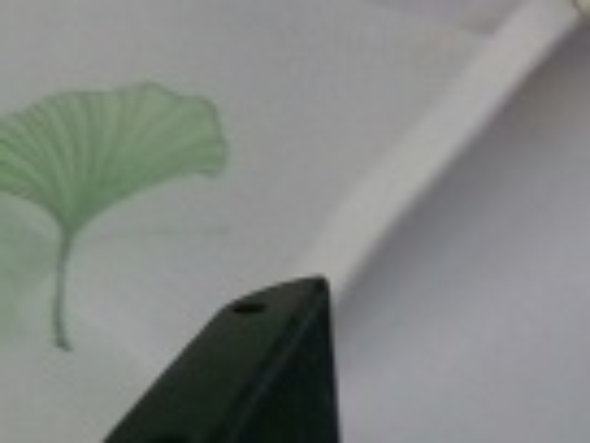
distance from point [514, 228] to point [149, 245]? Give it in cm. Answer: 7.4
distance from point [453, 288] to point [340, 136]? Give it in cm. Answer: 3.7
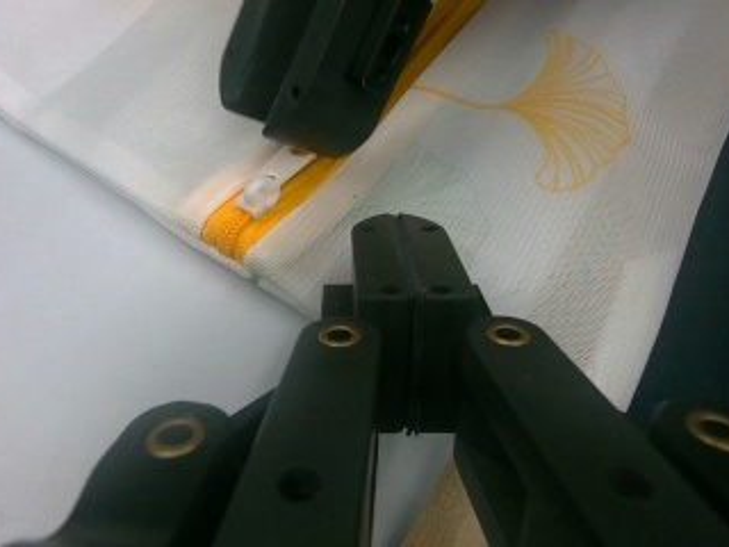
distance from point [479, 51] to point [383, 169]? Give it in cm. Answer: 5.4
distance from point [570, 99] to point [115, 33]? Give it in cm. Answer: 13.6
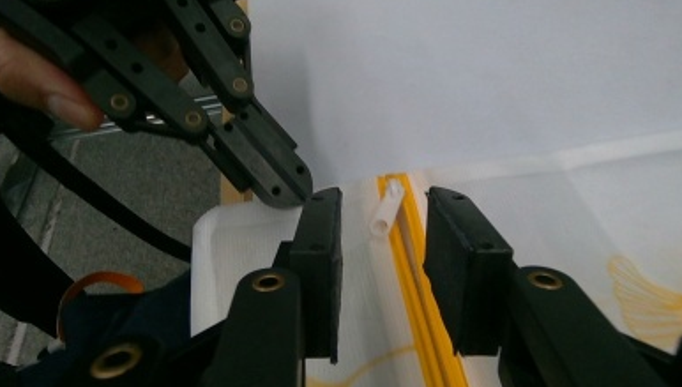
distance from point [613, 276] to point [644, 131]? Give it in cm. Answer: 8.6
distance from point [665, 129] to point [350, 80]? Give it in cm. Answer: 15.6
